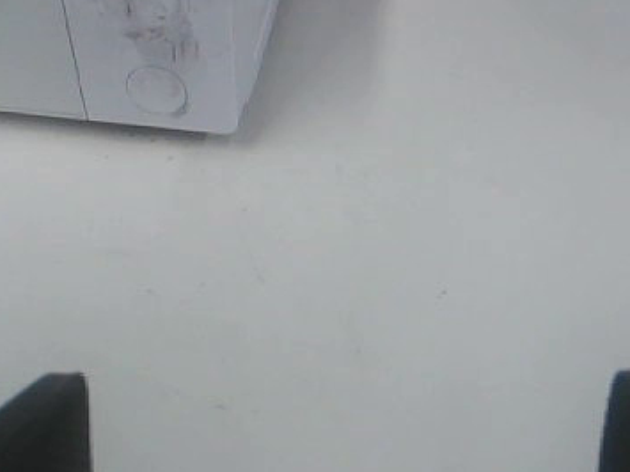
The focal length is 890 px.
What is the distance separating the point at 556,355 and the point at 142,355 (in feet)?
0.692

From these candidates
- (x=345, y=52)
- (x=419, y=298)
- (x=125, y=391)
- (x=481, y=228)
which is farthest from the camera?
(x=345, y=52)

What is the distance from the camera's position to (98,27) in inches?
19.50

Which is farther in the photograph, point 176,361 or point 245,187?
point 245,187

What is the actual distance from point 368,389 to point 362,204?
12.9cm

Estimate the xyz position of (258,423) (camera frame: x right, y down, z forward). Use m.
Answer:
(-0.027, 0.089, 0.428)

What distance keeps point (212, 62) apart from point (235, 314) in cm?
14.4

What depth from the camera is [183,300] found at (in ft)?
1.563

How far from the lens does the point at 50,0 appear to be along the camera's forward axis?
1.597 ft

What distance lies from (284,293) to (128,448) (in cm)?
11.4

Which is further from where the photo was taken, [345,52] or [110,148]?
[345,52]

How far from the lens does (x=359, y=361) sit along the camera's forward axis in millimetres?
452

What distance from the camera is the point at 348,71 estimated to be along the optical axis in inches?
24.23

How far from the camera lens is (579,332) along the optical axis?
46.7cm

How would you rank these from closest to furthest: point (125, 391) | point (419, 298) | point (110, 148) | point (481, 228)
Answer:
point (125, 391) < point (419, 298) < point (481, 228) < point (110, 148)

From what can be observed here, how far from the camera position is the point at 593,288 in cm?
48.8

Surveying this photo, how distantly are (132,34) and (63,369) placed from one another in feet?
0.582

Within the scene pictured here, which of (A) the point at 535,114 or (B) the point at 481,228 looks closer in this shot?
(B) the point at 481,228

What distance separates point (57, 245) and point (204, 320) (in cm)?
10.0

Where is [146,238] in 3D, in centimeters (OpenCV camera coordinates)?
(-9.5, 0.1, 50.6)

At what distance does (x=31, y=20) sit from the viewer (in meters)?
0.499

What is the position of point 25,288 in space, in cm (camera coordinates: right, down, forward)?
(-15.3, 2.8, 48.0)

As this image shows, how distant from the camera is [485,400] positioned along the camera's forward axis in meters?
0.438
